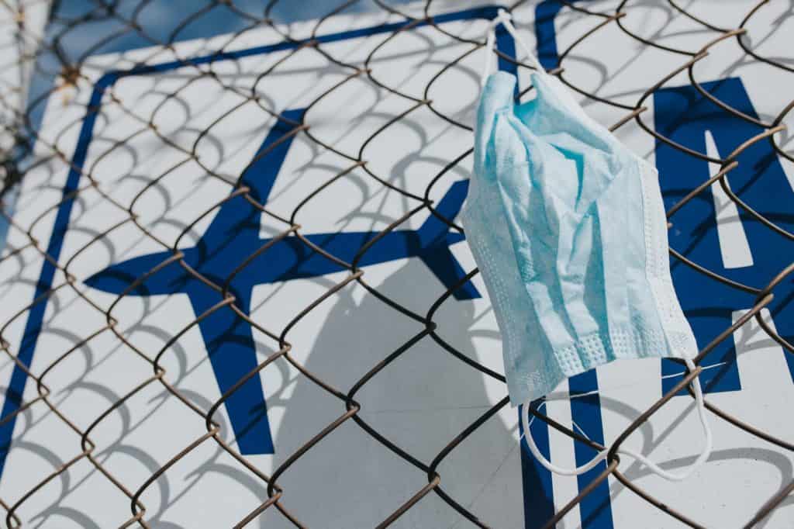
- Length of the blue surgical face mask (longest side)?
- 267 millimeters.
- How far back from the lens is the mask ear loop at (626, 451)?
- 711 millimeters.
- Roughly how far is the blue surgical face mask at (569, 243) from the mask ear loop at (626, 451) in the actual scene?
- 117 millimeters.
